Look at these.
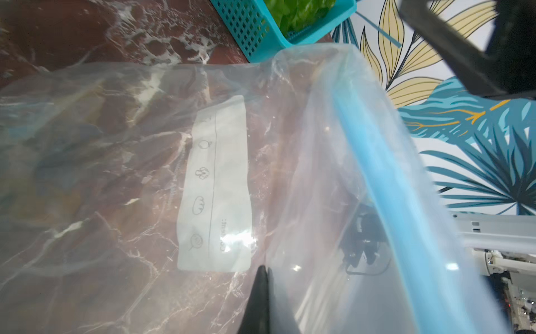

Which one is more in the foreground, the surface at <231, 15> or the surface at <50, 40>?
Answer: The surface at <50, 40>, by the look of it.
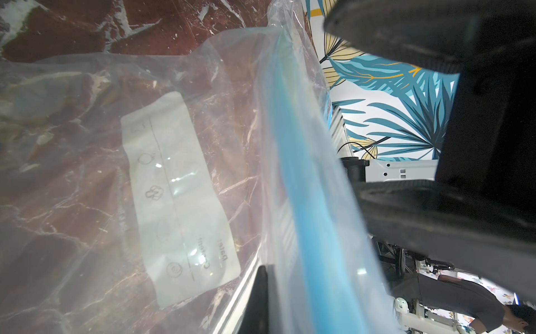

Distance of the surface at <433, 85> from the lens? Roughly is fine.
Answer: I'd estimate 21 in.
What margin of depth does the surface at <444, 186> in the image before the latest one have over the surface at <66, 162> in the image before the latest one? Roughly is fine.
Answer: Estimated 16 in.
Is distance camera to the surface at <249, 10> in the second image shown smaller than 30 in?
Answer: yes
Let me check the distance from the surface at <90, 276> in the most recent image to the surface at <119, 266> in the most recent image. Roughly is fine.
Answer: Roughly 1 in in a straight line.
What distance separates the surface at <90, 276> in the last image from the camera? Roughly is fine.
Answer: 8 in from the camera.
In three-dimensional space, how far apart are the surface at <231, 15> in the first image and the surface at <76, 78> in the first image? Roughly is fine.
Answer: Roughly 9 in in a straight line.
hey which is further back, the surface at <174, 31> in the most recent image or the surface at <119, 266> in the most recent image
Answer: The surface at <174, 31> in the most recent image sits farther back.
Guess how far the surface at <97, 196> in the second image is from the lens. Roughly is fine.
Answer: 8 in from the camera.
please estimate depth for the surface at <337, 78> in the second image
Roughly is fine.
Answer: Approximately 25 in.
